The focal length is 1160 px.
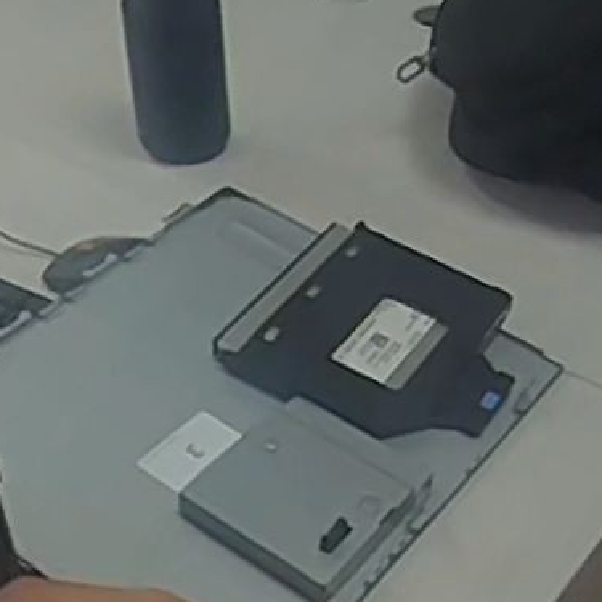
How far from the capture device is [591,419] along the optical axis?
65.4cm

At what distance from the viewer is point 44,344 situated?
0.69 metres

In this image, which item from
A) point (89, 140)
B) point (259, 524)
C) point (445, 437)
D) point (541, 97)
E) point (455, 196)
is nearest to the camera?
point (259, 524)

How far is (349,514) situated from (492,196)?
366 millimetres

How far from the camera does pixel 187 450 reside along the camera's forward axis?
0.63m

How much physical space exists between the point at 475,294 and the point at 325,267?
3.76 inches

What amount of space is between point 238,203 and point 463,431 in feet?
0.78

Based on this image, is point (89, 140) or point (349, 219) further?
point (89, 140)

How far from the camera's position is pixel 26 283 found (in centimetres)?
78.8

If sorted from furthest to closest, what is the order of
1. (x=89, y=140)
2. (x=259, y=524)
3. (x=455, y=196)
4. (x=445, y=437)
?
(x=89, y=140)
(x=455, y=196)
(x=445, y=437)
(x=259, y=524)

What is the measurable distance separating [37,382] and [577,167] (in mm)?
391

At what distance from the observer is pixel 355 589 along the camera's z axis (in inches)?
22.40

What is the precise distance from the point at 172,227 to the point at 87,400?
154 millimetres

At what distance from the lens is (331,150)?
0.95 m

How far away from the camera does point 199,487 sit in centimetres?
59.5

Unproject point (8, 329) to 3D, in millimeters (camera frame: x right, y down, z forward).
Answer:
(-168, 17, 691)

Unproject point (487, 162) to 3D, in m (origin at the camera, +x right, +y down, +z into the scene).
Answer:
(0.140, -0.104, 0.861)

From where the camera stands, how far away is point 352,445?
0.63m

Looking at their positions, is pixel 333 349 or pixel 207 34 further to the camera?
pixel 207 34

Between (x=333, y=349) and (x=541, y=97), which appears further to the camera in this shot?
(x=541, y=97)

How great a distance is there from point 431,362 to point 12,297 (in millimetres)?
269

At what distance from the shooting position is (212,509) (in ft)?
1.92

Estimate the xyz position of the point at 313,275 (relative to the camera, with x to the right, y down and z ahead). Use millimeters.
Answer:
(8, -16, 719)
